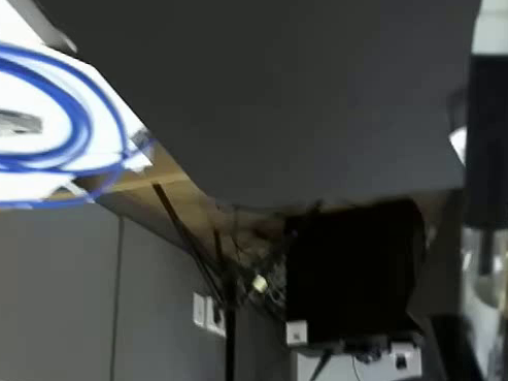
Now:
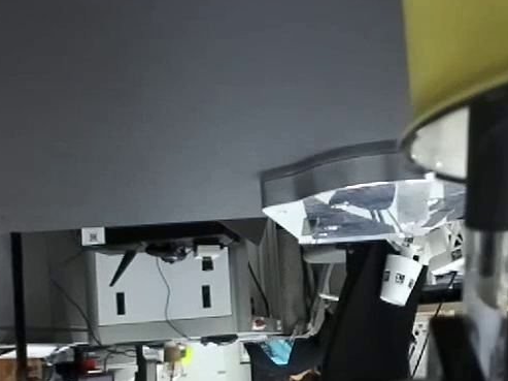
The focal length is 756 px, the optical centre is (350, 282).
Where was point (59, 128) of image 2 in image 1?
[284, 14]
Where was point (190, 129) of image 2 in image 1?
[386, 13]
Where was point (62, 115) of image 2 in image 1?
out of view
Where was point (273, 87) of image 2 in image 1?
out of view
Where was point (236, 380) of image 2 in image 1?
out of view
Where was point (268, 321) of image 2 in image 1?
out of view
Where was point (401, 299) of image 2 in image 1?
out of view
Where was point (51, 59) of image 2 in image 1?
out of view
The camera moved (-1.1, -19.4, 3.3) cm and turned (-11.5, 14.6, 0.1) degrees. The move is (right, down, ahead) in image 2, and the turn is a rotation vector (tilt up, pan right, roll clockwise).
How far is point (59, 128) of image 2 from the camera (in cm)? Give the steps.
Match in image 1: (284, 14)
Lens distortion: small
With the camera's turn undone = (284, 14) rotated by (11.5, -14.6, -0.1) degrees = (62, -197)
Shift in y = -197 − 128 = -325 px
Pixels from centre = -197 − 282 = -479 px
Depth = (focal length × move down − pixels from centre × move ahead) ÷ shift = (756 × (-19.4) − (-479) × 3.3) ÷ (-325) = (-14666.4 − (-1580.7)) ÷ (-325) = -13085.7 ÷ (-325) = 40.3 cm
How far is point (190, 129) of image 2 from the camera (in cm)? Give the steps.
Match in image 1: (386, 13)
Lens distortion: small
With the camera's turn undone = (386, 13) rotated by (11.5, -14.6, -0.1) degrees = (183, -183)
Shift in y = -183 − 129 = -312 px
Pixels from centre = -183 − 282 = -465 px
Depth = (focal length × move down − pixels from centre × move ahead) ÷ shift = (756 × (-19.4) − (-465) × 3.3) ÷ (-312) = (-14666.4 − (-1534.5)) ÷ (-312) = -13131.9 ÷ (-312) = 42.1 cm
